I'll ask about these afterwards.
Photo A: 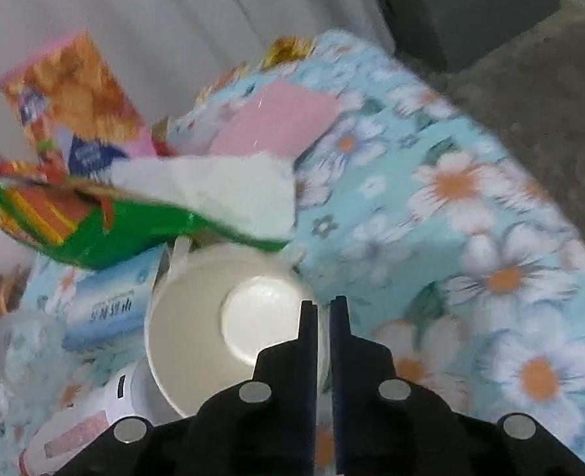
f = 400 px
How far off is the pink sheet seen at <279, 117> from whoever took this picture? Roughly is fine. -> The pink sheet seen at <279, 117> sits about 32 cm away.
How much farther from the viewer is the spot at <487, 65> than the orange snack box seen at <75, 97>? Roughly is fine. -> Around 74 cm deeper.
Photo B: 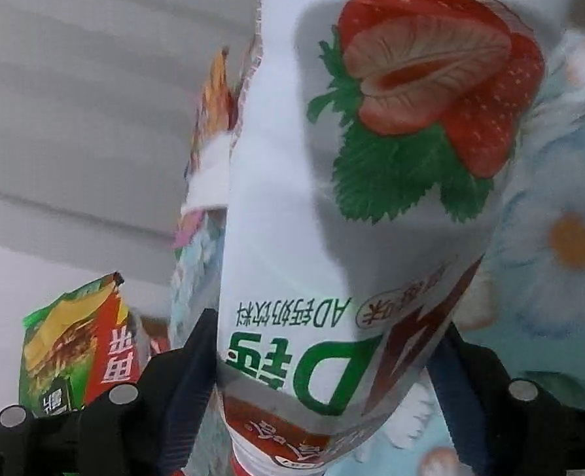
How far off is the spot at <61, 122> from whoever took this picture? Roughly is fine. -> Depth: 108 cm.
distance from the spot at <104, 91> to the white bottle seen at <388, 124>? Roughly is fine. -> Best guess: 123 cm.
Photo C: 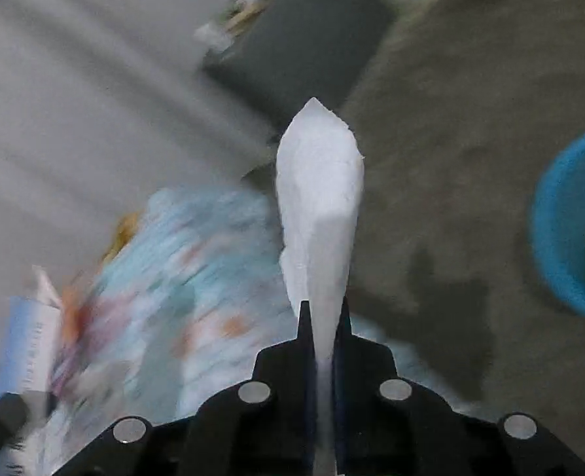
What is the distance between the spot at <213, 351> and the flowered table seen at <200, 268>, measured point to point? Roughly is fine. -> Estimated: 11 cm.
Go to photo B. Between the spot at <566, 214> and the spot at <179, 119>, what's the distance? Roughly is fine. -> Straight line: 120 cm.
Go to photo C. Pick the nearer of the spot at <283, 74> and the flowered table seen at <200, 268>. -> Going with the flowered table seen at <200, 268>.
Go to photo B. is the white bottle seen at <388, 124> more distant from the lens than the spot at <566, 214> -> no
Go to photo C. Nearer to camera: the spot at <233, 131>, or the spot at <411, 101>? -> The nearer one is the spot at <411, 101>.
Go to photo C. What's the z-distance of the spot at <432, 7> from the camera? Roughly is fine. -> 111 cm, roughly.
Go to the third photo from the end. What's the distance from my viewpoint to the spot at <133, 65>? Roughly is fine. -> Roughly 101 cm.
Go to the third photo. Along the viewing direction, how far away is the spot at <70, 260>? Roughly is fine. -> Roughly 117 cm.
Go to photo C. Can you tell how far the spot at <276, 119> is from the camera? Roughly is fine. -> It's about 132 cm away.
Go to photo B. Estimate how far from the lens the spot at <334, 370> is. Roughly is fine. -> The depth is 8 cm.
